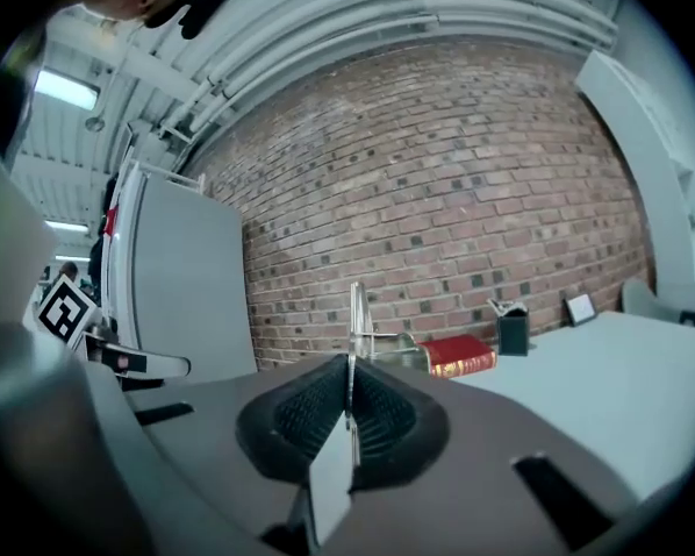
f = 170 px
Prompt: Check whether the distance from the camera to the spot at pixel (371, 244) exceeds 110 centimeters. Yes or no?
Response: No

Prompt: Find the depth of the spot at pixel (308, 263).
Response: 72.8 centimeters, roughly.

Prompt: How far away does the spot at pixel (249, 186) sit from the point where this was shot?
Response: Roughly 88.3 centimeters from the viewpoint.

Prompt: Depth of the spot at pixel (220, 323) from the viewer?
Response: It's about 62.0 centimeters away.

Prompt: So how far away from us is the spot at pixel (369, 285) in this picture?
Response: I'd say 63.6 centimeters.

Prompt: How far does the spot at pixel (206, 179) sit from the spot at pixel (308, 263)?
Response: Somewhere around 131.4 centimeters.

